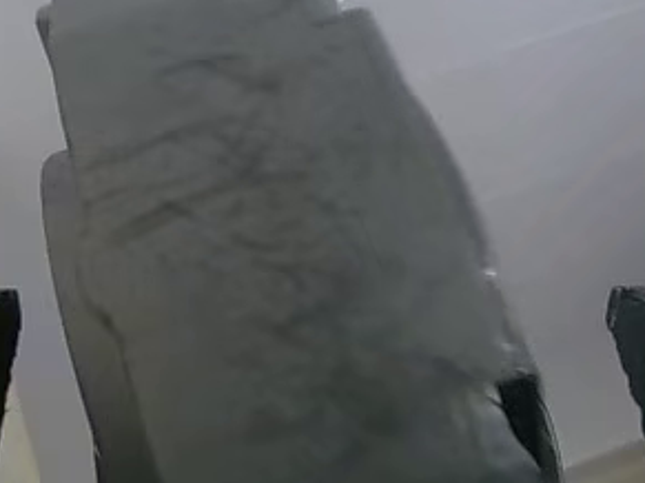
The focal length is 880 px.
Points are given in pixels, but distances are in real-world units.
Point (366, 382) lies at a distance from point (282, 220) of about two centimetres.
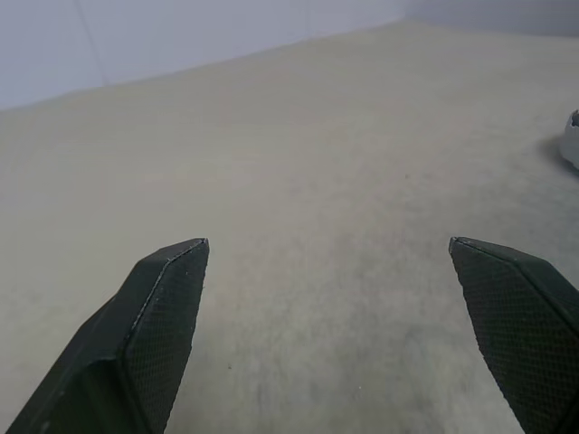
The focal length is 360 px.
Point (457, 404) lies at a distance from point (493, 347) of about five centimetres.
